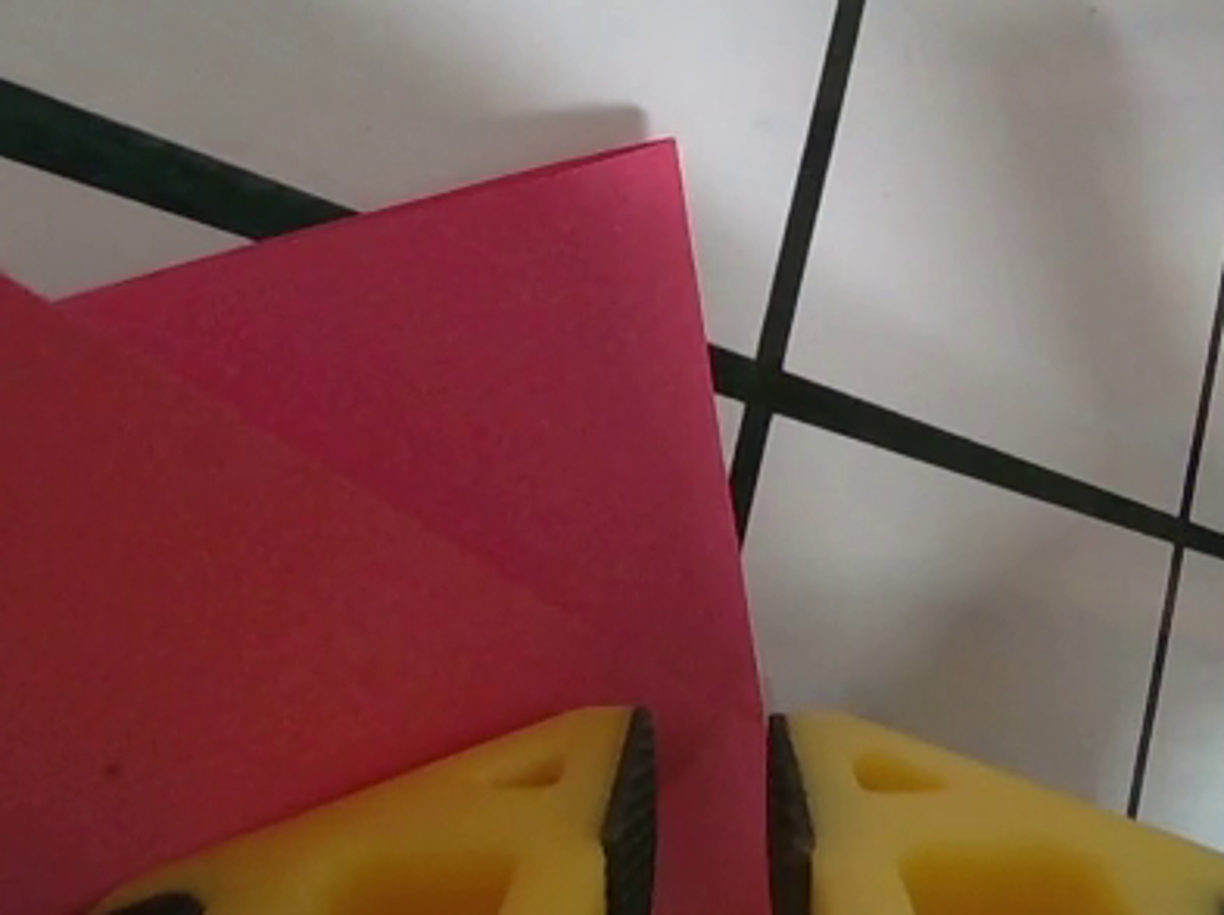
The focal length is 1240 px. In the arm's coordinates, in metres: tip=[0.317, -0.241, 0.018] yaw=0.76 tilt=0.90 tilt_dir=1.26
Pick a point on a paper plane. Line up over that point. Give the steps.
Paper plane: pixel (263, 530)
Where the gripper would land: (652, 743)
Gap right in the picture ≈ -0.033 m
Gap up in the picture ≈ 0.023 m
Picture right, in the arm's axes = (cos(yaw), sin(yaw)) = (cos(0.76), sin(0.76)) = (0.725, 0.689)
Picture up, in the arm's axes = (-sin(yaw), cos(yaw)) = (-0.689, 0.725)
Move = gap right × picture right + gap up × picture up = -0.033 × (0.725, 0.689) + 0.023 × (-0.689, 0.725) = (-0.040, -0.006) m
Target = tip + move = (0.317, -0.241) + (-0.040, -0.006) = (0.277, -0.247) m
Length of the move = √((-0.040)² + (-0.006)²) = 0.040 m
Lined up already (within 0.02 m)? 0.040 ≥ 0.02, so no
